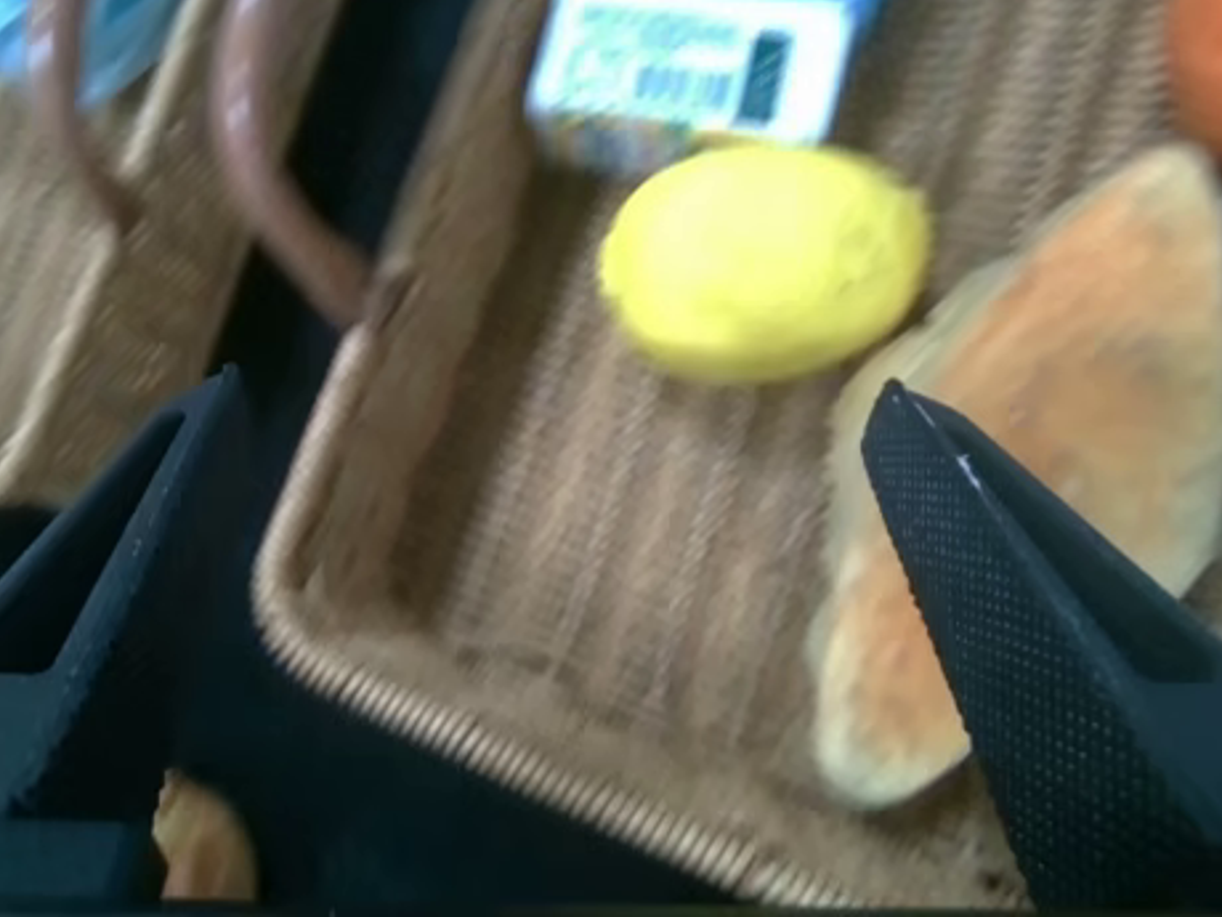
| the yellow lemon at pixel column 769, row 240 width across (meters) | 0.076 |
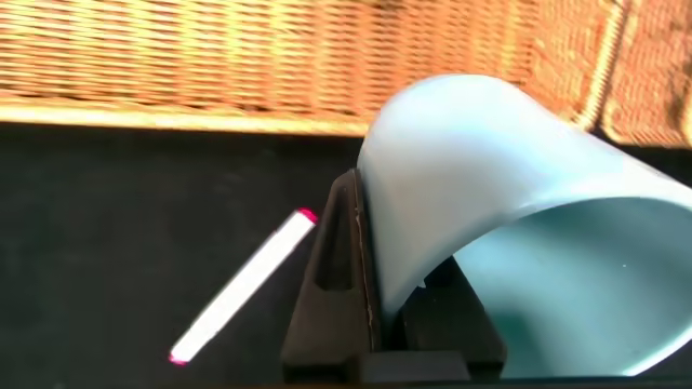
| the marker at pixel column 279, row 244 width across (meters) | 0.020 |
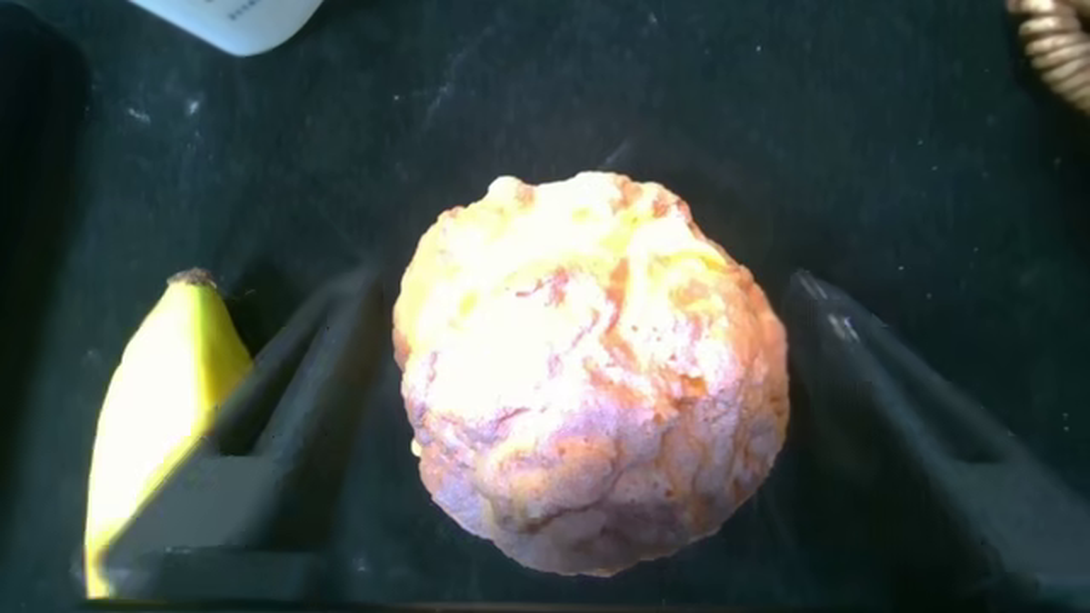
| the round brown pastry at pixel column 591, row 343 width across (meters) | 0.065 |
